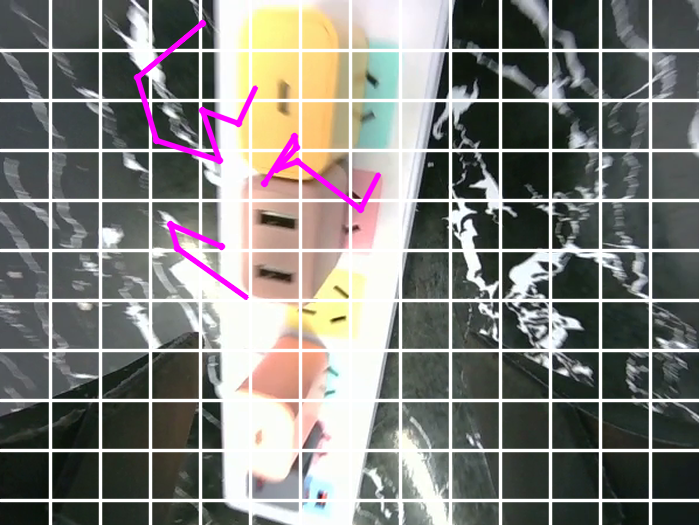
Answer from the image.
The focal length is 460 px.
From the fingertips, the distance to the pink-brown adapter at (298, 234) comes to 3.8 cm.
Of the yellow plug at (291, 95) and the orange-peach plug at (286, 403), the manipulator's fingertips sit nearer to the orange-peach plug.
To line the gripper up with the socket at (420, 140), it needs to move 3.1 cm right.
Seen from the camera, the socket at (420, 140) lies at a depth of 16.1 cm.
